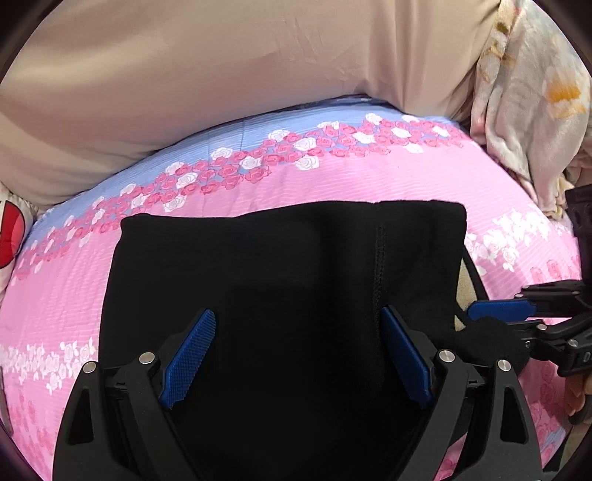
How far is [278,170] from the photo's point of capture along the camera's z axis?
0.295 m

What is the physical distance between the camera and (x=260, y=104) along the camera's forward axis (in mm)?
347

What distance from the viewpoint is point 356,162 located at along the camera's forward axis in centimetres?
29.5

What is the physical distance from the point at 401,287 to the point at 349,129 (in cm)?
32.7

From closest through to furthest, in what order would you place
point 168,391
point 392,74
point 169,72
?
1. point 168,391
2. point 169,72
3. point 392,74

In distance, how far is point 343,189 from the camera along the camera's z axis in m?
0.261

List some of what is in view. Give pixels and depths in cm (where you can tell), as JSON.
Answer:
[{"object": "black pants", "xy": [281, 281]}, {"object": "pink rose-print bedsheet", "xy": [333, 178], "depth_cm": 27.7}]

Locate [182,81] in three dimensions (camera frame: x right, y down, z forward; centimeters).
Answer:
(-16.8, -24.5, 23.7)

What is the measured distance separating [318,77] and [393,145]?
0.177m

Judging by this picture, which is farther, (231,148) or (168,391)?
(231,148)

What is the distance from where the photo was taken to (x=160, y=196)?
0.965ft

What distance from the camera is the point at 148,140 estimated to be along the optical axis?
33.0cm

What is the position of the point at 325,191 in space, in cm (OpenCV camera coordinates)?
(3.3, -6.7, 26.2)

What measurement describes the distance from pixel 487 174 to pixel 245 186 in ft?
1.308

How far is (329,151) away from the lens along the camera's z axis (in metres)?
0.317

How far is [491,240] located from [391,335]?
0.219m

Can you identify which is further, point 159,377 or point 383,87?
point 383,87

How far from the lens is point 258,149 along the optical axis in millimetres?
339
